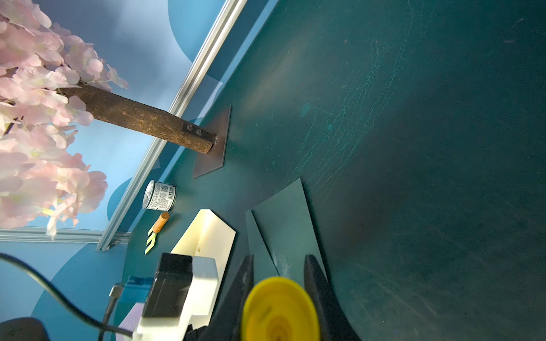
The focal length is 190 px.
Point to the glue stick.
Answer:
(279, 310)

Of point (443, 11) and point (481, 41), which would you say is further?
point (443, 11)

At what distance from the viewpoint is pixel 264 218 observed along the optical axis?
27.2cm

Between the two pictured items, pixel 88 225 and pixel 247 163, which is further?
pixel 88 225

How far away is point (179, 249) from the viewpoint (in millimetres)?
379

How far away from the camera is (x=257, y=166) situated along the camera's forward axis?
31.9cm

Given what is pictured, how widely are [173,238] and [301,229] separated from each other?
15.42 inches

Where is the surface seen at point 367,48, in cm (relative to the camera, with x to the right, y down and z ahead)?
(11.5, -12.6, 23.4)

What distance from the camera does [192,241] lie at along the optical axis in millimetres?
377

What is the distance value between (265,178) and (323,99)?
0.136 m

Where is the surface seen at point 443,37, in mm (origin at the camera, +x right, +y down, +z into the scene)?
(159, -106, 178)

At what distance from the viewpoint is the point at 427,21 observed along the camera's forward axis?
0.631 feet

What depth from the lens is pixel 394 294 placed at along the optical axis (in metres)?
0.149

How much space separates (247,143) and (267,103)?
78mm

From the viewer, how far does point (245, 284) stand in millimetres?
82

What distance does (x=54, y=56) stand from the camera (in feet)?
0.838

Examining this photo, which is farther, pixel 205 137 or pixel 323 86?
pixel 205 137

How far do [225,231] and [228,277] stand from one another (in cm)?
6.7
